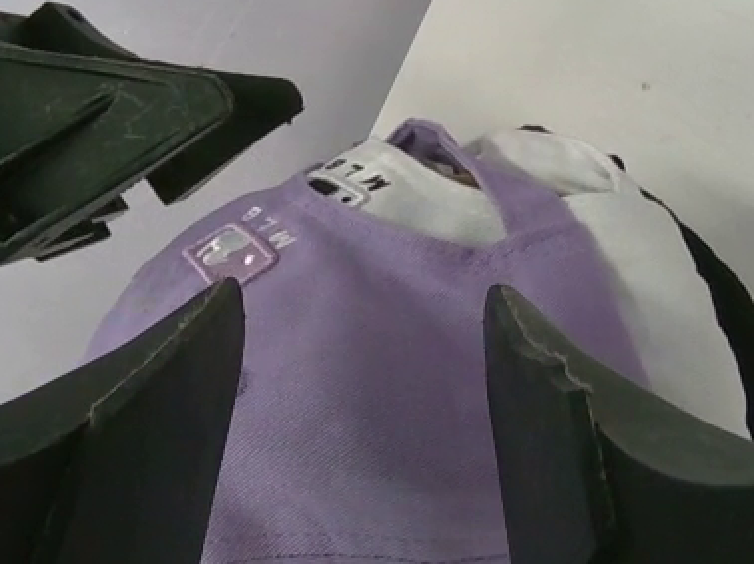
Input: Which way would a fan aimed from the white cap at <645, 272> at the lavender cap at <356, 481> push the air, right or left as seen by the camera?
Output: left
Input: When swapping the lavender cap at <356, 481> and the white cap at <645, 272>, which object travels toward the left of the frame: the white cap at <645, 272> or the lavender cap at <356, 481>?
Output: the white cap
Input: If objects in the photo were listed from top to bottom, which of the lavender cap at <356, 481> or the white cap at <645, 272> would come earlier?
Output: the white cap
